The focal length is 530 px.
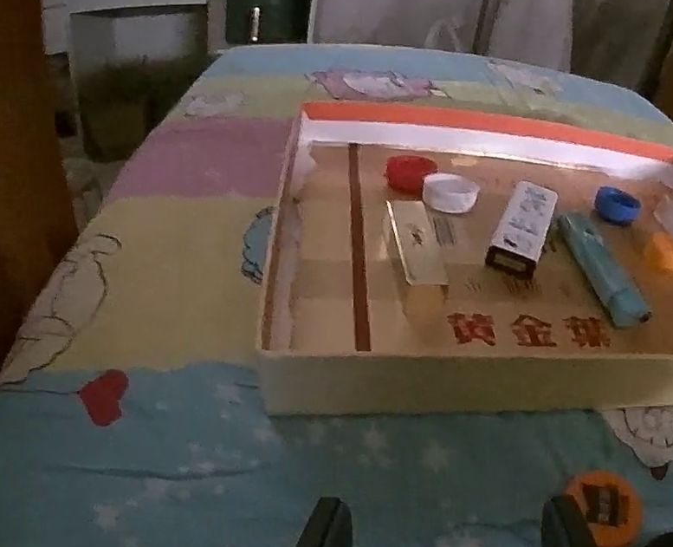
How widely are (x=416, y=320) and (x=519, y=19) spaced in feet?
4.60

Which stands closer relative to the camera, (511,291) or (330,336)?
(330,336)

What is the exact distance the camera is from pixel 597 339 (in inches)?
8.57

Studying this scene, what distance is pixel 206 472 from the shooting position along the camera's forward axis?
0.539ft

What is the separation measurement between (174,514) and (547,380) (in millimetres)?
135

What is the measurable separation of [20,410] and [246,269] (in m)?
0.12

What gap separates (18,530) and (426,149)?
12.63 inches

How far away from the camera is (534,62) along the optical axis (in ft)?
4.45

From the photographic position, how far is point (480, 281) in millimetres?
245

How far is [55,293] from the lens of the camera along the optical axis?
23.2cm

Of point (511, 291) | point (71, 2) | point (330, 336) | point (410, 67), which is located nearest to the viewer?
point (330, 336)

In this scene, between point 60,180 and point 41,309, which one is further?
point 60,180

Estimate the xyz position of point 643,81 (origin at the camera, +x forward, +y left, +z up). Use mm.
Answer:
(1121, -729, 524)

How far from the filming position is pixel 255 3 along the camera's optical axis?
1.58 metres

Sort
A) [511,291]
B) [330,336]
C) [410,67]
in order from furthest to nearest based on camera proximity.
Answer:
[410,67], [511,291], [330,336]

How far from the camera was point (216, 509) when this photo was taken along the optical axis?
154mm

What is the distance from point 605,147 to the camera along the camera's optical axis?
13.82 inches

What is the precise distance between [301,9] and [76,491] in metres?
1.72

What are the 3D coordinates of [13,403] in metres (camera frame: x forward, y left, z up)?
(0.183, 0.134, -0.044)

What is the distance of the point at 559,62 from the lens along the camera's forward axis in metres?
1.34

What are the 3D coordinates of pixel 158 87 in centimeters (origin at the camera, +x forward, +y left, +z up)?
(181.8, 67.5, 69.6)

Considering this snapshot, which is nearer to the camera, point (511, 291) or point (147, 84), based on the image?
point (511, 291)

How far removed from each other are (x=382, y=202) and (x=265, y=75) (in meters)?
0.28
